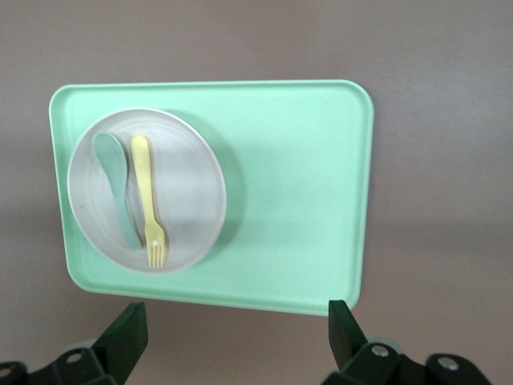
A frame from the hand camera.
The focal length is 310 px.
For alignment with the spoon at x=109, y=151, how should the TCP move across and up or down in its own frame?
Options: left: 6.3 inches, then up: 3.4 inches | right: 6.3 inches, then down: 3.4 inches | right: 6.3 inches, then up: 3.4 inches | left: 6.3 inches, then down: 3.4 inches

left: 6.3 inches, then up: 3.4 inches

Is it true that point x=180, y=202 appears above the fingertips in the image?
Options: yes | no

yes

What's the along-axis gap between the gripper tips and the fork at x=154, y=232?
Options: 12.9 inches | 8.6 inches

8.6 inches

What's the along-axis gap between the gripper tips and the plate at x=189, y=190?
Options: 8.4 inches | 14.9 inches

8.4 inches

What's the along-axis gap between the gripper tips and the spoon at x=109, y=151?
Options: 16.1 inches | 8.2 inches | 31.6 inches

8.2 inches

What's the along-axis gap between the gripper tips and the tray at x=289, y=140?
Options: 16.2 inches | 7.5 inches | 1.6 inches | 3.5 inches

7.5 inches

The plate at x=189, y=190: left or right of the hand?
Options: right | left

left

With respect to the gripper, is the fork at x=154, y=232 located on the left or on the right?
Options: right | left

left

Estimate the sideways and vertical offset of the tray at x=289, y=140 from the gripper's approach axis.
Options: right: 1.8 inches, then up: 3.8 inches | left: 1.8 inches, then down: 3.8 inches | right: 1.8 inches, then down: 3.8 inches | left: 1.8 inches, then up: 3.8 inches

right: 1.8 inches, then up: 3.8 inches

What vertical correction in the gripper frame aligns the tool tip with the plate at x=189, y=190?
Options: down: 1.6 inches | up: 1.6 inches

up: 1.6 inches

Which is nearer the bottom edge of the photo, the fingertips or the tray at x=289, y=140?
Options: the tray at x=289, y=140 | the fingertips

the fingertips

